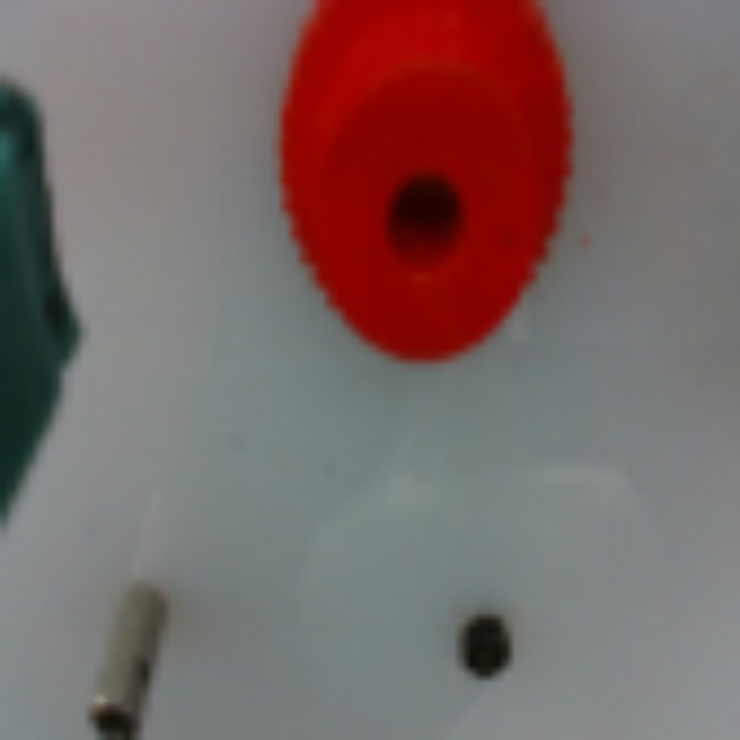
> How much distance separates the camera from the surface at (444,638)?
0.304 meters
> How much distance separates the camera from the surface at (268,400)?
0.278 meters
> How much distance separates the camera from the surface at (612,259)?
0.258 meters
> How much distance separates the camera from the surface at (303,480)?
0.288 meters
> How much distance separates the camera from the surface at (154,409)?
0.287 meters
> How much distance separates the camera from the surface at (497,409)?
0.275 meters
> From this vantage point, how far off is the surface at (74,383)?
0.285 meters
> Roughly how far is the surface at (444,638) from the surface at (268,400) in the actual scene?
0.143 meters
